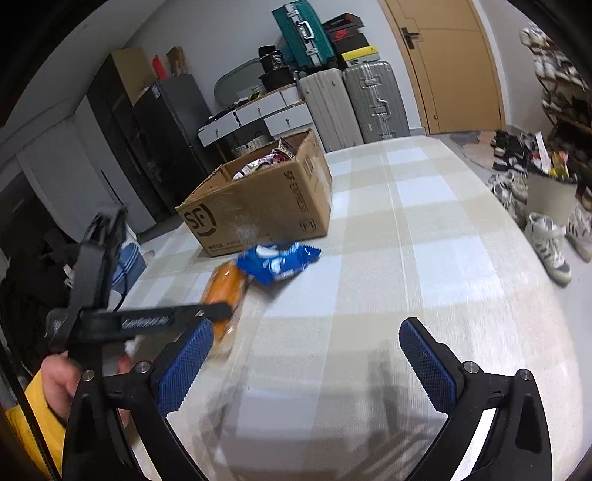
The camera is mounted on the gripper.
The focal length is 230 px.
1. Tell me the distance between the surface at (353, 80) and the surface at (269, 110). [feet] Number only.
2.3
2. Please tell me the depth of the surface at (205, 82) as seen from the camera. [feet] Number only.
5.8
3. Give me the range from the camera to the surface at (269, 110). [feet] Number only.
5.1
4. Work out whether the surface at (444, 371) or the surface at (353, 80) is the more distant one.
surface at (353, 80)
